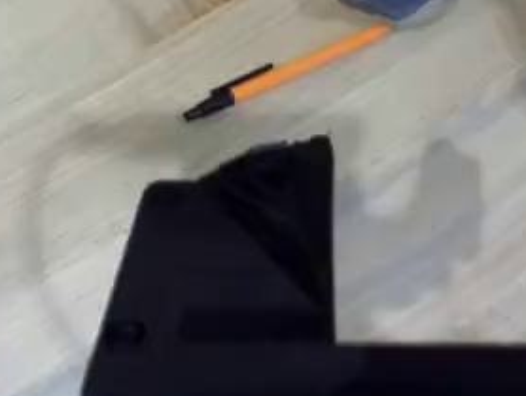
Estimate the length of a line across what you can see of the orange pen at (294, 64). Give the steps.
Real span ≈ 14.5 cm
Endpoints: (184, 114), (388, 23)
Span in the image = sqrt((388 - 184)^2 + (114 - 23)^2) = 223 px
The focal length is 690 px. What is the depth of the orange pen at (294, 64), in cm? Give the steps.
Distance from the camera = focal length * real span / span in the image = 690 * 14.5 / 223 = 44.9 cm
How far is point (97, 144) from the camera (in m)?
0.423
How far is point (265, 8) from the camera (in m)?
0.450
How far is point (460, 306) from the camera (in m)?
0.456
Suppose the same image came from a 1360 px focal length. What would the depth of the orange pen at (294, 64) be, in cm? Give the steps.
Distance from the camera = focal length * real span / span in the image = 1360 * 14.5 / 223 = 88.4 cm
